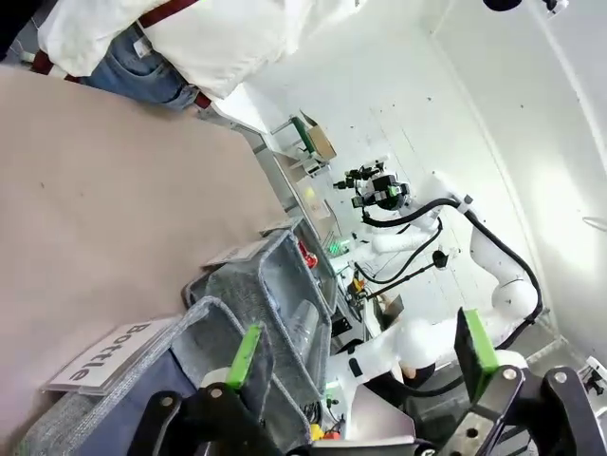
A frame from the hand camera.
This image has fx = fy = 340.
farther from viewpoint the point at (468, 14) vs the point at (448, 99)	point at (448, 99)
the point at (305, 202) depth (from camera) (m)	2.07
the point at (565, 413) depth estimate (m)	0.06
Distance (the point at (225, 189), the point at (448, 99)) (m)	3.08
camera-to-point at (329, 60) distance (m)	3.13
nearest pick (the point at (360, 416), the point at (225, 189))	point at (225, 189)
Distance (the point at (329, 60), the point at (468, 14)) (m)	1.44
